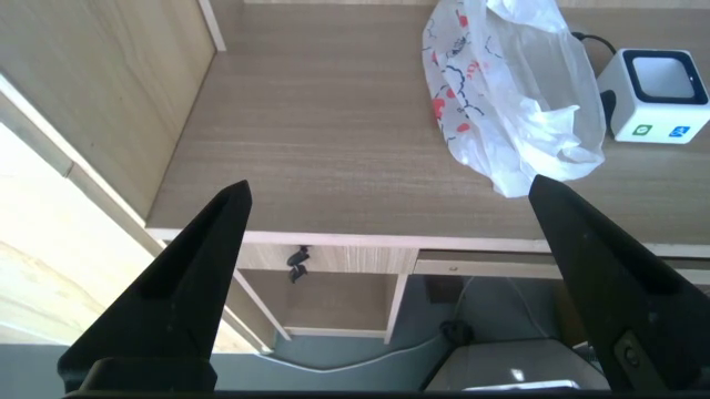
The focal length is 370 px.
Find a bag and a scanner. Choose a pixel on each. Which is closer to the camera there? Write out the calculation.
Bag: pixel (510, 94), depth ≈ 35.1 cm
Scanner: pixel (656, 94), depth ≈ 44.1 cm
Compare the depths: 35.1 < 44.1
Answer: bag
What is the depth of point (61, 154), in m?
0.292
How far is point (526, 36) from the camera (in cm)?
53.7
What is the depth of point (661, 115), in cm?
43.6
